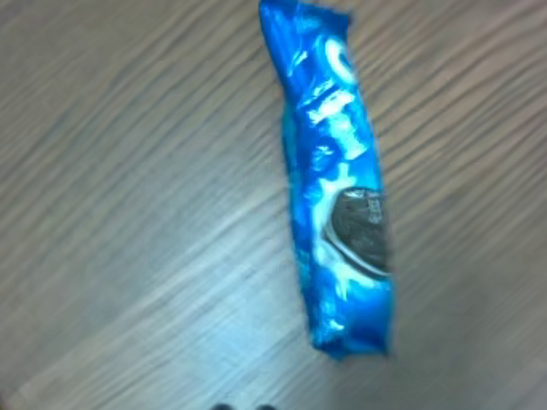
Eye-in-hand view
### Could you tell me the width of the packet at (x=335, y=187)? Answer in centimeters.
About 4.6 centimeters.

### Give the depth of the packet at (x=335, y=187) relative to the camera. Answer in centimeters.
Maybe 25.0 centimeters.

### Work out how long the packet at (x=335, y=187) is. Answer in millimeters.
184 millimeters end to end.

